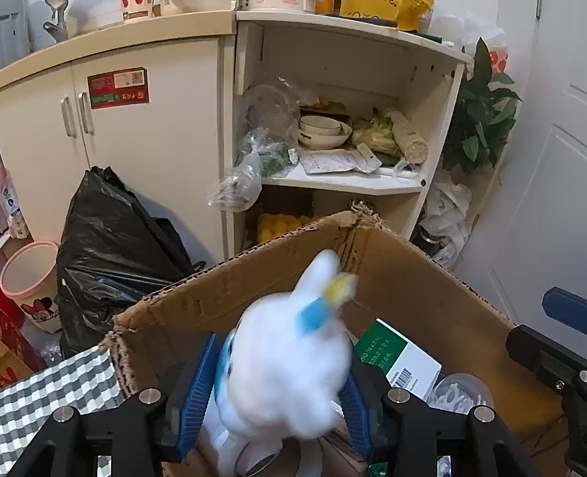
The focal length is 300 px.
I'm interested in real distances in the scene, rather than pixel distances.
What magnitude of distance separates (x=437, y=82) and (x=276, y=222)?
0.650 meters

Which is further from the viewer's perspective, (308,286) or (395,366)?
(395,366)

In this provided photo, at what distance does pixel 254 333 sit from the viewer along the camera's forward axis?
0.082 meters

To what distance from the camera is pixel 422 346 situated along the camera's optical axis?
25.5cm

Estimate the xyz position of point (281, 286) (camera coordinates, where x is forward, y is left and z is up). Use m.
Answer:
(0.249, 0.010, -0.040)

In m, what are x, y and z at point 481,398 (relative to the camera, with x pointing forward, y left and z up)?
(0.191, -0.162, -0.129)

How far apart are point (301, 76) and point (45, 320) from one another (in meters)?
1.100

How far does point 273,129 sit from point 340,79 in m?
0.373

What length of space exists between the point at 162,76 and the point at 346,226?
1.580 feet

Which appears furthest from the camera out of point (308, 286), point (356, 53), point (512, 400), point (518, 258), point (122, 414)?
point (356, 53)

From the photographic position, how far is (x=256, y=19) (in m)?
0.441

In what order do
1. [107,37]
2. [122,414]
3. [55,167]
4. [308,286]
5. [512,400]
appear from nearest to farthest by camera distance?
[122,414]
[308,286]
[512,400]
[107,37]
[55,167]

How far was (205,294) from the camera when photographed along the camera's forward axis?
19.3 centimetres

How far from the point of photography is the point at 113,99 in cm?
50.0

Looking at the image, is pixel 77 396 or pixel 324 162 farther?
pixel 324 162

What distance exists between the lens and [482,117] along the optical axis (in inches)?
24.55

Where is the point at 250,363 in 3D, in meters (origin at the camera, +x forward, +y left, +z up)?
(0.077, 0.011, -0.034)

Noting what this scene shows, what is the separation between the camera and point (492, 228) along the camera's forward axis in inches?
33.42

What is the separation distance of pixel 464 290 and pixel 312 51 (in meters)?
0.858

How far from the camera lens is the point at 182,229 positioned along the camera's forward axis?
718 millimetres

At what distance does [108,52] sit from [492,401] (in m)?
0.776

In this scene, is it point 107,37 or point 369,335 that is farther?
point 107,37

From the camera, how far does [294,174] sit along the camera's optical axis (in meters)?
0.681
